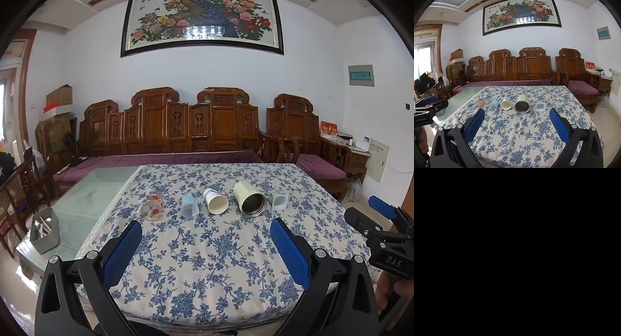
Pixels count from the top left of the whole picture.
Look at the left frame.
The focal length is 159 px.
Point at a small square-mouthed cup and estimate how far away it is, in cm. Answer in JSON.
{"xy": [278, 200], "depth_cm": 51.7}
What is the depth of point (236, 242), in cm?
40.8
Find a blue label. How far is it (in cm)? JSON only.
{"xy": [189, 199], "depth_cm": 51.2}
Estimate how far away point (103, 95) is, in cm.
139.9
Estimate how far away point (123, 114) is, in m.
1.46
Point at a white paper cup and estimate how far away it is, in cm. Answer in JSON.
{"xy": [215, 201], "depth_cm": 50.9}
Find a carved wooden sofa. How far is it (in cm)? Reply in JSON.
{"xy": [181, 129], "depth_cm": 150.6}
